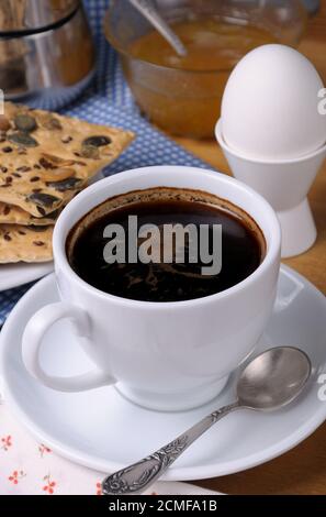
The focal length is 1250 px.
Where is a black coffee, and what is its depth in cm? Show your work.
Location: (160, 271)
Opposite edges: (68, 249), (263, 242)
Size in pixels = sqrt((263 - 68)^2 + (249 - 242)^2) = 195 px
True size ≈ 7.6 cm
Distance from the camera = focal length * true size / size in pixels = 1250 * 7.6 / 195 = 48.7 cm
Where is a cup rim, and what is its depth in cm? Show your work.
Location: (178, 304)
Opposite edges: (53, 240), (279, 238)
Size in pixels = sqrt((279 - 53)^2 + (240 - 238)^2) = 226 px
True size ≈ 8.6 cm
Distance from the camera = focal length * true size / size in pixels = 1250 * 8.6 / 226 = 47.6 cm
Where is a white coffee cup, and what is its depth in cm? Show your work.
Location: (149, 329)
Opposite edges: (53, 388), (277, 219)
Size in pixels = sqrt((277 - 53)^2 + (388 - 219)^2) = 281 px
True size ≈ 10.4 cm
Distance from the camera = focal length * true size / size in pixels = 1250 * 10.4 / 281 = 46.3 cm
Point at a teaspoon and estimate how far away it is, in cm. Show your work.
Location: (251, 393)
Opposite edges: (104, 494), (306, 355)
Size in pixels = sqrt((306 - 104)^2 + (494 - 355)^2) = 245 px
True size ≈ 9.6 cm
Distance from the camera = focal length * true size / size in pixels = 1250 * 9.6 / 245 = 49.0 cm
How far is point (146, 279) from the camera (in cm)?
47.6
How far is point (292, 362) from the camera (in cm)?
50.5
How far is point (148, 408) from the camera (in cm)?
49.4
